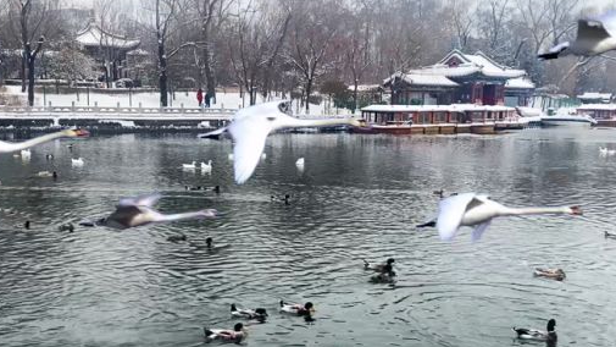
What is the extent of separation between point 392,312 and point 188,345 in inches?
228

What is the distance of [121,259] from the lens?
24.7 meters

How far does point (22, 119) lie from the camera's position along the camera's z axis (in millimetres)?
67239

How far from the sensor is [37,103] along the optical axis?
260 feet

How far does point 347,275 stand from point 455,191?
19339mm

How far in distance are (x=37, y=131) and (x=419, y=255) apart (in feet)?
171

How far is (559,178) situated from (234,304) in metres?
33.2

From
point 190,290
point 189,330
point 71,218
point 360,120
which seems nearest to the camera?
point 360,120

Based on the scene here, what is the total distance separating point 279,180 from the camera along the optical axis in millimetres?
43448

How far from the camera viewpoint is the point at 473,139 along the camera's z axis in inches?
3048

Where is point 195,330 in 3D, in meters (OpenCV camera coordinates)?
(-2.86, 3.99, 18.32)

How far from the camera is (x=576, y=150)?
218 feet

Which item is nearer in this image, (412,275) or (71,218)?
(412,275)

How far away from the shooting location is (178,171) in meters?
46.5

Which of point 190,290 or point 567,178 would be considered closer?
point 190,290

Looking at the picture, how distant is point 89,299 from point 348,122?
1614 centimetres

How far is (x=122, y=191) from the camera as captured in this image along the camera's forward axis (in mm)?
38537

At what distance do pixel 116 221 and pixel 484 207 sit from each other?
10.5ft

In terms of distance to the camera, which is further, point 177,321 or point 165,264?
point 165,264

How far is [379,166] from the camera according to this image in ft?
167

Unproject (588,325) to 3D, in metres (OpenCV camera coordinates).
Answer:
(7.45, 4.04, 19.28)

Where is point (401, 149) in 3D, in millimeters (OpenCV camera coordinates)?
(8179, -2067, 63315)

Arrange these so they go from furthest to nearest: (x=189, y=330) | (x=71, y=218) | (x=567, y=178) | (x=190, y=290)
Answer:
1. (x=567, y=178)
2. (x=71, y=218)
3. (x=190, y=290)
4. (x=189, y=330)
